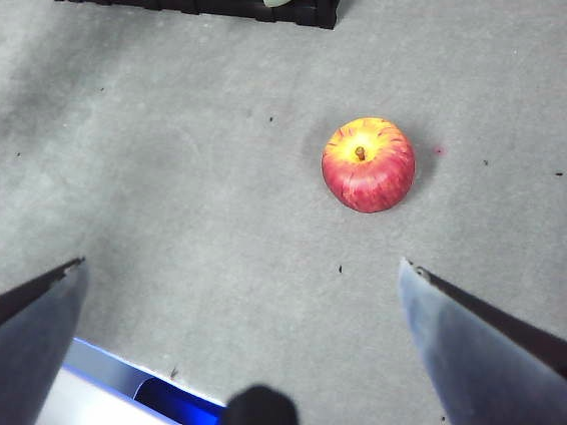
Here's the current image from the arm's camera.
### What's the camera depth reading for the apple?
About 0.336 meters.

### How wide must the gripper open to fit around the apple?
About 0.073 meters.

